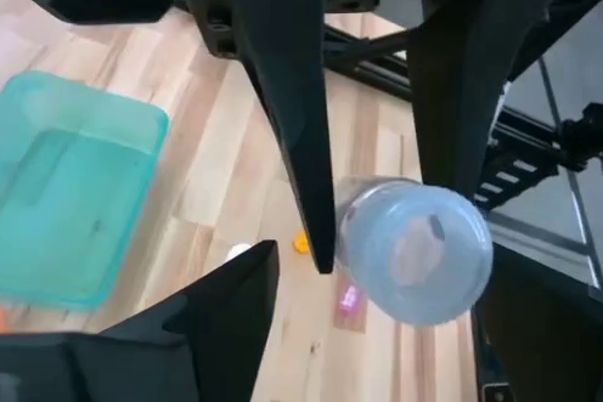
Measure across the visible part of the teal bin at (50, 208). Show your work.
Real span ≈ 18.9 cm
Opposite edges: (8, 298), (76, 81)
Span in the image = √((76 - 8)² + (298 - 81)²) = 227 px
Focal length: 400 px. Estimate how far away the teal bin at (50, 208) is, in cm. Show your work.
Distance = focal length · real span / span in the image = 400 · 18.9 / 227 = 33.3 cm
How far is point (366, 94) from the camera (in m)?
0.606
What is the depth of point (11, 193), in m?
0.344
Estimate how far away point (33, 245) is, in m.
0.332
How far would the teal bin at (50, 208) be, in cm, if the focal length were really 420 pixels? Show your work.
Distance = focal length · real span / span in the image = 420 · 18.9 / 227 = 35.0 cm
